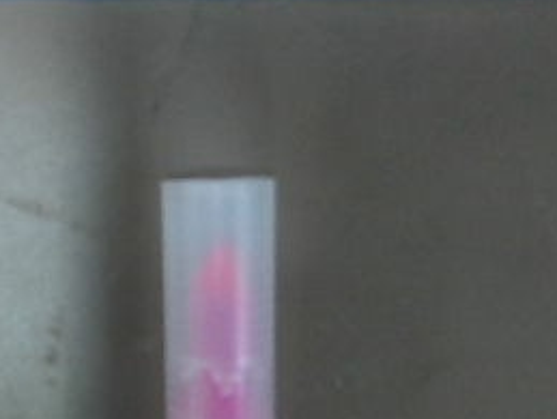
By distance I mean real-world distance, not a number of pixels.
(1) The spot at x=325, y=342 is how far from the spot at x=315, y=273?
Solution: 0.4 in
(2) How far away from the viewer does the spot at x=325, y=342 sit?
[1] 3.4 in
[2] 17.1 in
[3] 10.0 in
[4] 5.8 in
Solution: [4] 5.8 in
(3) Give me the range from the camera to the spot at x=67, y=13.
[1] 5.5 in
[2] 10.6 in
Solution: [1] 5.5 in
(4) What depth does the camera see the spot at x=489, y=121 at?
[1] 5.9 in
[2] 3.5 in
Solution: [1] 5.9 in
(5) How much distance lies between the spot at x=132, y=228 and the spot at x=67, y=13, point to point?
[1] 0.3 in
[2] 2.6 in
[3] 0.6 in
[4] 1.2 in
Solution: [4] 1.2 in
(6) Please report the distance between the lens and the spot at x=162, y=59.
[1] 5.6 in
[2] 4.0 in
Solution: [1] 5.6 in
